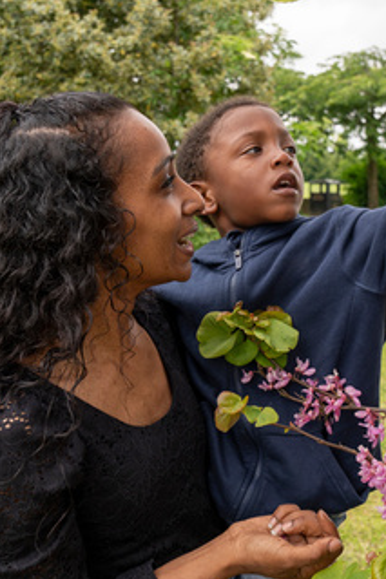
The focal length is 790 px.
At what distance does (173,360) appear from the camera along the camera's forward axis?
1489mm

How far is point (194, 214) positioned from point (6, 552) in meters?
0.64

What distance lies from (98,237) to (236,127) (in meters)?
0.50

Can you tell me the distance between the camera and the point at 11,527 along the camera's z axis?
1.14 m

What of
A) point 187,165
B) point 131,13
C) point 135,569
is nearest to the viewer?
point 135,569

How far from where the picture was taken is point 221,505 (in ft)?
4.81

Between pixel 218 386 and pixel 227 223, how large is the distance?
1.20 ft

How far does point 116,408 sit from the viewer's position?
1.32m

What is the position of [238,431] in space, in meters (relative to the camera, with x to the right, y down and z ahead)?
(0.09, 0.26, 1.47)

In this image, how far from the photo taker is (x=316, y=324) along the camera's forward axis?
1.38 m

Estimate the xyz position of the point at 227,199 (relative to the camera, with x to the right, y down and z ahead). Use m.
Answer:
(0.07, -0.19, 1.63)

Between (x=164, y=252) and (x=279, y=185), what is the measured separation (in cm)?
35

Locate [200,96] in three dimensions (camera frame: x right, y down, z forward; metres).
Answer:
(0.08, -1.86, 7.62)

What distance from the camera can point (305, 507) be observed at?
1412mm

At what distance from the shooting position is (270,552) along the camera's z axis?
3.81 ft

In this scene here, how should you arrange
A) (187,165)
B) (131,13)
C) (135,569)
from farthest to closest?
1. (131,13)
2. (187,165)
3. (135,569)

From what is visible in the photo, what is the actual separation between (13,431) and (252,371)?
46 cm

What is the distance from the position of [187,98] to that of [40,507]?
282 inches

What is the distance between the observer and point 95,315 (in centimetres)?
134

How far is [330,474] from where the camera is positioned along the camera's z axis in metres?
1.39

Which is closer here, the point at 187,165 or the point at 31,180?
the point at 31,180

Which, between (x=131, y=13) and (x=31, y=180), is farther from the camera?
(x=131, y=13)

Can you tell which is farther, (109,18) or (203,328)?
(109,18)
